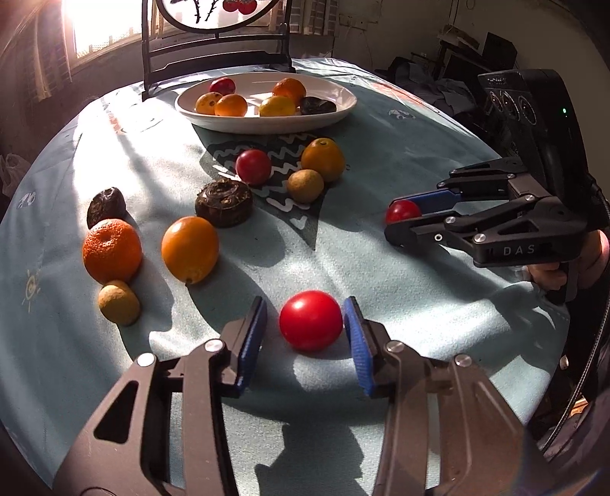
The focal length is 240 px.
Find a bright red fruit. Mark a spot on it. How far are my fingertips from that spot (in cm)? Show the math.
Where the fingertips would meet: at (304, 303), depth ≈ 13.1 cm
Bright red fruit: at (310, 317), depth ≈ 9.9 cm
Forward = object depth - fingertip depth = 9.9 - 13.1 = -3.2 cm
Right of the fingertips ≈ 0.2 cm
Down from the fingertips ≈ -0.2 cm
Straight-line distance = sqrt(forward^2 + right^2 + down^2) = sqrt((-3.2)^2 + 0.2^2 + (-0.2)^2) = 3.2 cm
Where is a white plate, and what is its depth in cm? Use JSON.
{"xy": [255, 86], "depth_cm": 34.3}
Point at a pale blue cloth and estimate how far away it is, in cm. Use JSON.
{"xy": [305, 431], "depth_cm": 8.4}
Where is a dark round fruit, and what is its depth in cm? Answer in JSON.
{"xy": [225, 203], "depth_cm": 14.9}
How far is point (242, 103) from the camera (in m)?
0.233
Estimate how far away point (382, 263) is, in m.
0.154
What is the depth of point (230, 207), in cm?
14.9
